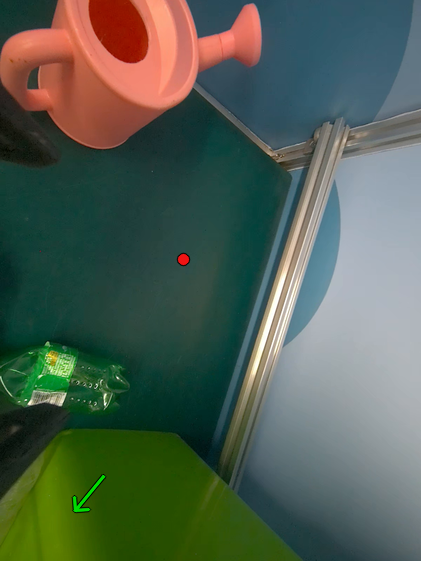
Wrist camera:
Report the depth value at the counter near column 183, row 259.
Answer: 35.4 cm or so.
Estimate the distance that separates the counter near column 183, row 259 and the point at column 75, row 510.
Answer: ~29.4 cm
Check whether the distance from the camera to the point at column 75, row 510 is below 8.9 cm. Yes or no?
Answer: No.
